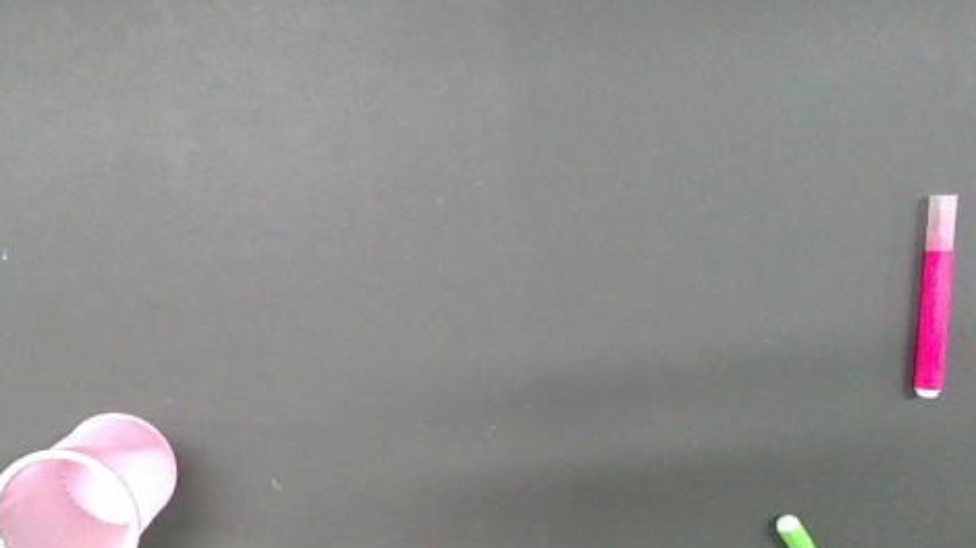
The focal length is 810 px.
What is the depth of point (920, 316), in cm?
52.5
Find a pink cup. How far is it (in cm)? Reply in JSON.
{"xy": [82, 505], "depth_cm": 55.8}
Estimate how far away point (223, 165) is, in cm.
52.2
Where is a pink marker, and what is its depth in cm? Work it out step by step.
Location: (935, 295)
Endpoints: (928, 398), (942, 197)
Apparent size = √((942 − 928)² + (398 − 197)²) = 201 px
Actual size ≈ 13.1 cm
Distance = focal length × actual size / apparent size = 810 × 13.1 / 201 = 52.8 cm
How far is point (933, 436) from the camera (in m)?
0.54
